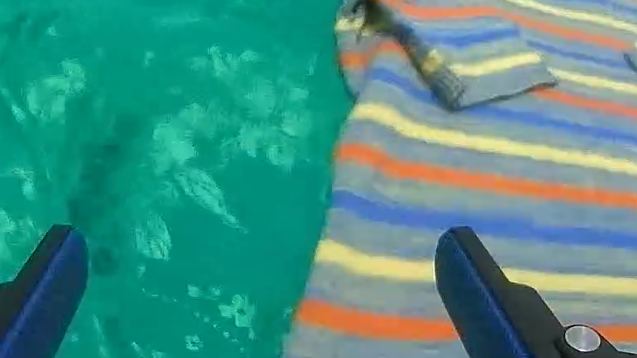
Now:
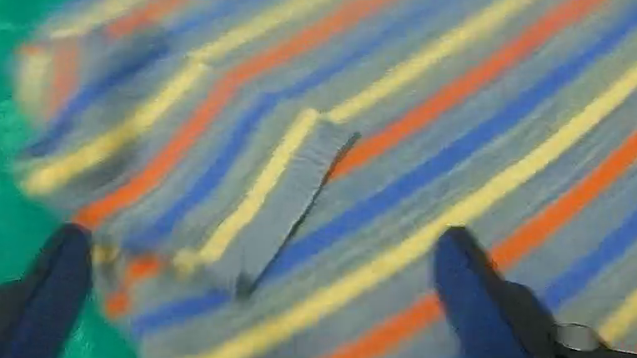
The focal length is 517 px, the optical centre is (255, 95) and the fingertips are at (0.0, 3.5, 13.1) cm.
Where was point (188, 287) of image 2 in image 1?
[421, 78]
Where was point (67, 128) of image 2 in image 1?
out of view
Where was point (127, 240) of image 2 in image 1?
[396, 26]
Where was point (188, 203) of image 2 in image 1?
[440, 40]
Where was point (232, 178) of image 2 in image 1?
[473, 49]
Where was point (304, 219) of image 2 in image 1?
[506, 98]
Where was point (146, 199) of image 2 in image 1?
[415, 21]
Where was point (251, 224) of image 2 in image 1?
[474, 77]
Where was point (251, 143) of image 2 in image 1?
[493, 43]
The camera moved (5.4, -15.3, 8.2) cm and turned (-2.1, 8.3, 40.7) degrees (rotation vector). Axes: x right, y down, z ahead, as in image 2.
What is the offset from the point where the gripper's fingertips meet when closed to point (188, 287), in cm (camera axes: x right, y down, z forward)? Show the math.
Same point in image 1: (421, 78)
Lens distortion: small
Without the rotation = (421, 78) rotated by (2.1, -8.3, -40.7) degrees = (292, -15)
Disparity in y = -15 - 287 = -302 px
Pixels from centre = -15 - 95 = -110 px
Depth = (focal length · move down - pixels from centre · move ahead) / disparity = (517 · (-15.3) - (-110) · 8.2) / (-302) = (-7910.1 - (-902)) / (-302) = -7008.1 / (-302) = 23.2 cm
Right of the camera ≈ -3.1 cm
Down from the camera ≈ 9.1 cm
Offset = (right, down, depth) - fingertips = (-3.1, 9.1, 23.2) - (0.0, 3.5, 13.1) = (-3.1, 5.6, 10.1) cm
If I closed now, would that point be between the fingertips? no
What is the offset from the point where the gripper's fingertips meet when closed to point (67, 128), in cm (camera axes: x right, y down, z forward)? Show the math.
Same point in image 1: out of view, so can't triangulate
Depth ≈ 27.8 cm
Right of the camera ≈ -10.6 cm
Down from the camera ≈ 1.9 cm
Offset = (right, down, depth) - fingertips = (-10.6, 1.9, 27.8) - (0.0, 3.5, 13.1) = (-10.6, -1.6, 14.7) cm
If I closed now, would that point be between the fingertips? no
